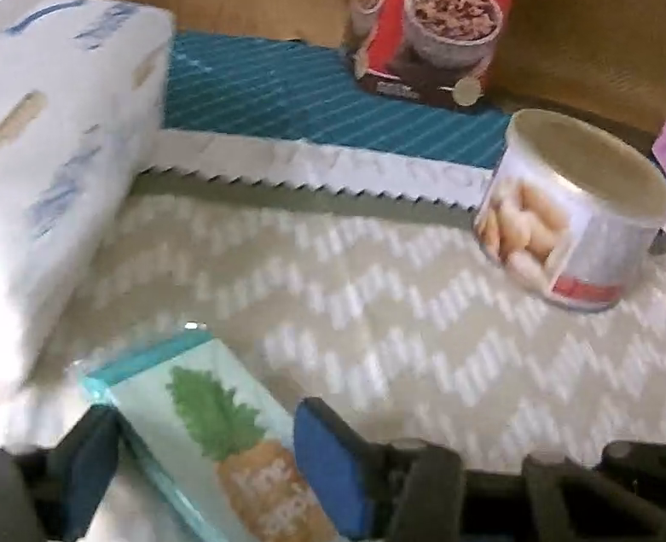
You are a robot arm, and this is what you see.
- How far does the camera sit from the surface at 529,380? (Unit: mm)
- Roughly 226 mm from the viewpoint.
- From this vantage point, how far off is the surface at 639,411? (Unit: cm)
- Somewhere near 23.0 cm.
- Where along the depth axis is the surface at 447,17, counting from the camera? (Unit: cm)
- 37.3 cm.
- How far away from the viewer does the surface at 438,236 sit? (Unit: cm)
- Looks like 28.1 cm.
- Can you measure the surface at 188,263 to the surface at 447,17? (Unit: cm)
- roughly 25.0 cm
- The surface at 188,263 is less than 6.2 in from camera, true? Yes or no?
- No
